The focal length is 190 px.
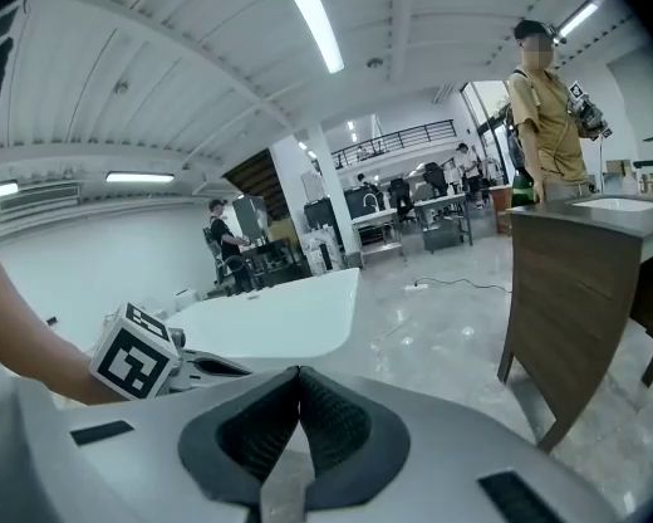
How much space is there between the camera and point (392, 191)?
4.185 m

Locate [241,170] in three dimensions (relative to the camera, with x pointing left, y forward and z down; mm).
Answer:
(1861, 3849, -2099)

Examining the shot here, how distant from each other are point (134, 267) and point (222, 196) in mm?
2832

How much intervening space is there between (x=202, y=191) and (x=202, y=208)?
1.979 feet

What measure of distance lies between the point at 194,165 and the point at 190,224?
1.803m

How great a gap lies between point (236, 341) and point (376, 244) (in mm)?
2927

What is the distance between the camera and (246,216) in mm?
3724

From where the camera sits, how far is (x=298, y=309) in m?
0.766

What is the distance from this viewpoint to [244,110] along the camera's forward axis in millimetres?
2230

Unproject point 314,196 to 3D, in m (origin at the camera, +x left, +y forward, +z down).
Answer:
(0.272, 4.564, -1.589)

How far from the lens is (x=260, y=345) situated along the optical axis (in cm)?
55.0

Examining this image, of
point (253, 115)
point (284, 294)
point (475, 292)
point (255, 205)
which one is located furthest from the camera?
point (255, 205)

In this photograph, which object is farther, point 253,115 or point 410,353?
point 253,115

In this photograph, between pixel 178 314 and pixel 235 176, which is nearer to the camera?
pixel 178 314

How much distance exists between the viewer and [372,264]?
310.1 cm

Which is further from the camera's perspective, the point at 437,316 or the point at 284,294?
the point at 437,316

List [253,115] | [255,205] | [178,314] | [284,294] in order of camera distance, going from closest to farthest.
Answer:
1. [284,294]
2. [178,314]
3. [253,115]
4. [255,205]

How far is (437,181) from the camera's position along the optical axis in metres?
3.373

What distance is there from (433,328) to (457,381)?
465 mm

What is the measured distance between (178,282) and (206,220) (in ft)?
6.044

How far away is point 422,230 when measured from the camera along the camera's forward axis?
9.729ft

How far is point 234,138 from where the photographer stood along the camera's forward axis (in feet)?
9.394

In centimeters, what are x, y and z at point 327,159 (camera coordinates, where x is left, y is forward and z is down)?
(-3.8, 299.2, -169.9)
